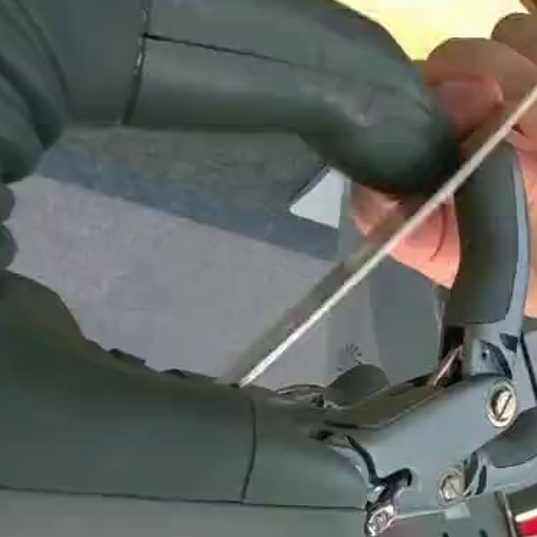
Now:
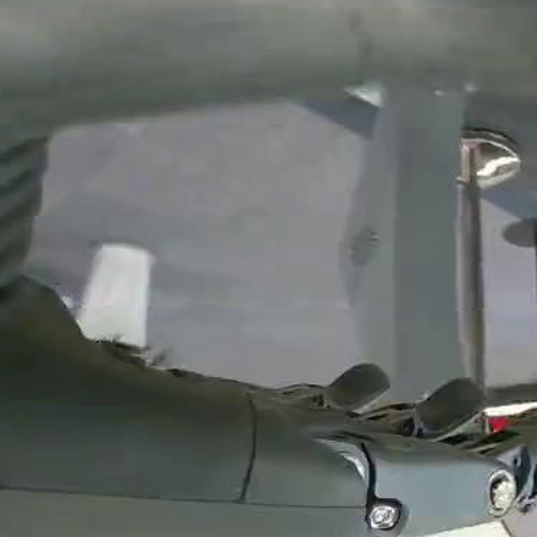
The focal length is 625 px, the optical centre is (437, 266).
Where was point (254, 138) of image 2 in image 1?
[220, 283]
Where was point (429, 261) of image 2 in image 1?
[418, 364]
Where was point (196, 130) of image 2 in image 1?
[161, 286]
